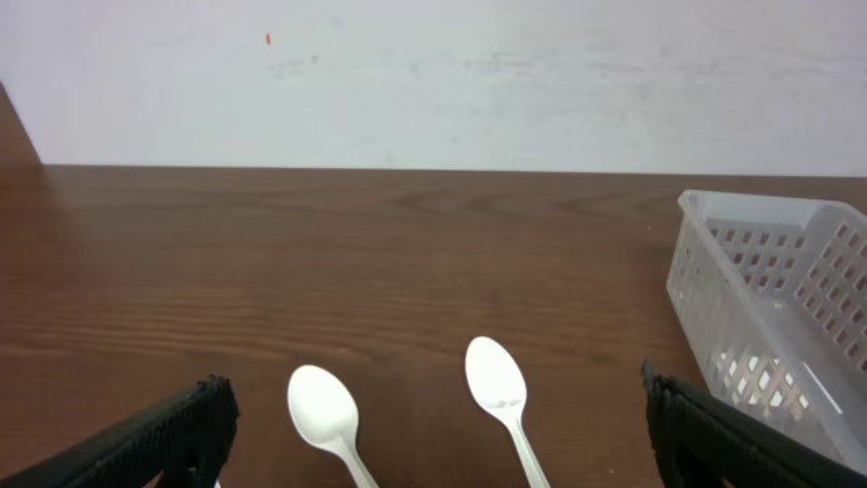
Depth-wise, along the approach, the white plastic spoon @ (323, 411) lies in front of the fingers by 129mm.
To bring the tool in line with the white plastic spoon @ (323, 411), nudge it left.
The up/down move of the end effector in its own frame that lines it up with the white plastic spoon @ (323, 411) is 141mm down.
